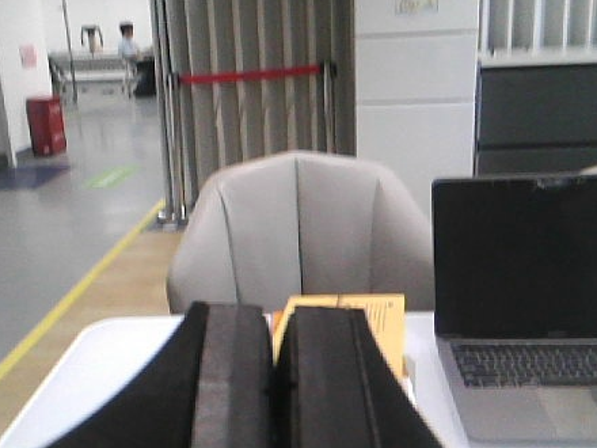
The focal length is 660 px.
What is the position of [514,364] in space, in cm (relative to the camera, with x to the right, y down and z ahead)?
(25.1, 16.3, 79.3)

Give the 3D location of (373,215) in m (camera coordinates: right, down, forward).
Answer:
(0.136, -0.016, 1.203)

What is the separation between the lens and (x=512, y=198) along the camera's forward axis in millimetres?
830

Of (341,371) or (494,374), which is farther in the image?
(494,374)

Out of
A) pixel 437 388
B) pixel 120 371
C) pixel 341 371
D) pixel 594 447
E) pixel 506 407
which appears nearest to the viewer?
pixel 341 371

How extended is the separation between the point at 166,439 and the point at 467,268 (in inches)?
31.45

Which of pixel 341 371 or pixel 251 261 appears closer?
pixel 341 371

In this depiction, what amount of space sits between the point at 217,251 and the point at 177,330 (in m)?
1.07

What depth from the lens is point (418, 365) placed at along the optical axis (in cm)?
81.4

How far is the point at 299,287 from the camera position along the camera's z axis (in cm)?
124.5

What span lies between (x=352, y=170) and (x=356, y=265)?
0.17 meters

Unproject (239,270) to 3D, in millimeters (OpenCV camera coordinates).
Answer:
(-107, 85, 1203)

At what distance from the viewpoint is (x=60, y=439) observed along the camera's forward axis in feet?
0.25

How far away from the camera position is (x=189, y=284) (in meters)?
1.12

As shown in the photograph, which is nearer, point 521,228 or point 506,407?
point 506,407

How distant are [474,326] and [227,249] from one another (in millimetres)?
492

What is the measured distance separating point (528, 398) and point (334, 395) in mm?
697

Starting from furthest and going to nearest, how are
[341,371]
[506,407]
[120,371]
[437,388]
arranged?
[120,371] > [437,388] > [506,407] > [341,371]

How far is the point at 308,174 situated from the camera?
4.054ft

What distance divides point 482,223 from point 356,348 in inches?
30.12

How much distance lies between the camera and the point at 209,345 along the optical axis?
0.10m

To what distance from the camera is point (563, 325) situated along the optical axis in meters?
0.85

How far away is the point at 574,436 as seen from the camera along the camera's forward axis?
0.66 meters
